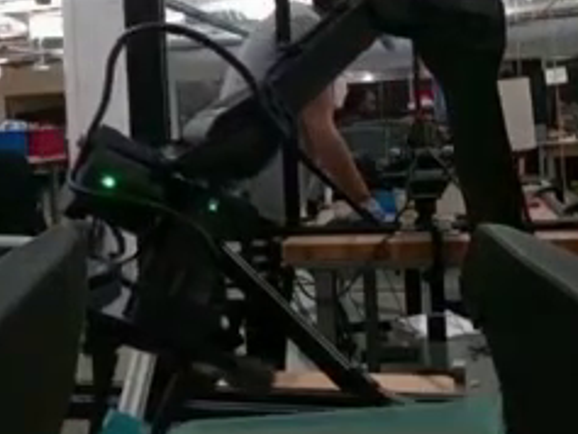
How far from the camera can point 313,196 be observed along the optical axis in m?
2.367

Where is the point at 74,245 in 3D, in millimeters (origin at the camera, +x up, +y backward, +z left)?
(-3, -98, 27)

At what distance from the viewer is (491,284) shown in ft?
0.345

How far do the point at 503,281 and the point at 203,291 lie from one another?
0.494 metres

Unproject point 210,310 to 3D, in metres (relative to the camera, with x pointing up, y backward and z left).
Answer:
(-0.066, -0.575, 0.057)

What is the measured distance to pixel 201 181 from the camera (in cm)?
60.5

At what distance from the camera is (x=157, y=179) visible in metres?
0.597

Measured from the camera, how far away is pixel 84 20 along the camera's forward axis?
5598 millimetres

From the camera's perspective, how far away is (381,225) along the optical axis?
214.1 centimetres

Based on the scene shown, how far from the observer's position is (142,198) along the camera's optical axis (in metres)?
0.587

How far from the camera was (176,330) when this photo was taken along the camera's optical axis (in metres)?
0.584

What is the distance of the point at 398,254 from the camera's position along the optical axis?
2004 mm

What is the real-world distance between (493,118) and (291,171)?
150.8 cm

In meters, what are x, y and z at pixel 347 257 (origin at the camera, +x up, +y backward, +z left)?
(-0.095, -2.029, -0.141)

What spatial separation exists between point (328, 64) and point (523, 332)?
56.9 cm
